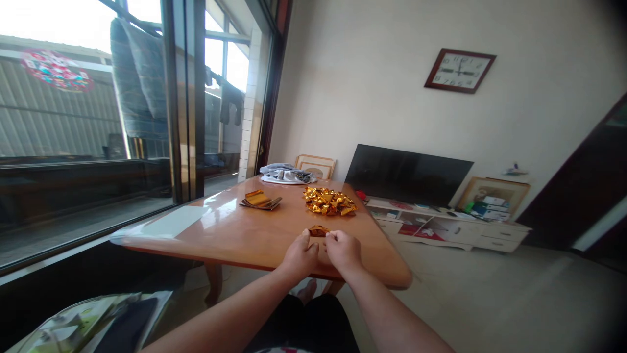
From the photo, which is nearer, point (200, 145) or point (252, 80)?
point (200, 145)

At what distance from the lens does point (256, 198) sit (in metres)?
0.706

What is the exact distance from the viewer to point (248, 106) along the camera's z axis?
61.24 inches

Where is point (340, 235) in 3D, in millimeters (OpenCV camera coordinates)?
(64, 177, 384)

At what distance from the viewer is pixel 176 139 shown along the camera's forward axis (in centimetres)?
82.1

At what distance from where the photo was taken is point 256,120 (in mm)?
1565

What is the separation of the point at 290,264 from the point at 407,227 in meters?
2.062

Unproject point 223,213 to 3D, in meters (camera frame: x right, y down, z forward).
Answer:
(-0.358, 0.168, 0.612)

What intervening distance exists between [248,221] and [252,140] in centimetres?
134.0

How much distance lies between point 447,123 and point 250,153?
2.087 m

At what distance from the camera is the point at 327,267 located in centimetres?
42.7

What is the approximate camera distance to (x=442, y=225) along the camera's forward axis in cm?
187.0

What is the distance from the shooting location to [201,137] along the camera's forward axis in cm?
84.6

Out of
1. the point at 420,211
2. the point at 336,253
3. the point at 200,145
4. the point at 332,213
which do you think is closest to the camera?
the point at 336,253

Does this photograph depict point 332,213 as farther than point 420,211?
No

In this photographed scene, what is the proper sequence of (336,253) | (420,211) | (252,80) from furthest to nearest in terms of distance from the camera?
1. (420,211)
2. (252,80)
3. (336,253)

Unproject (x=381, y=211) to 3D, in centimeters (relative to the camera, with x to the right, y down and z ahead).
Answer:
(76.8, 46.4, 181.2)

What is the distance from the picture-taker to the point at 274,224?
1.894 feet

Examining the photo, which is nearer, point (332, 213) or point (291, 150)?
point (332, 213)

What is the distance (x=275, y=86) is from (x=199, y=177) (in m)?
1.266

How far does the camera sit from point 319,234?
43.2 centimetres

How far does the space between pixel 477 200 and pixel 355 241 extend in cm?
266.1

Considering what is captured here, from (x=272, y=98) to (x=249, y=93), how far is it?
25.5 centimetres
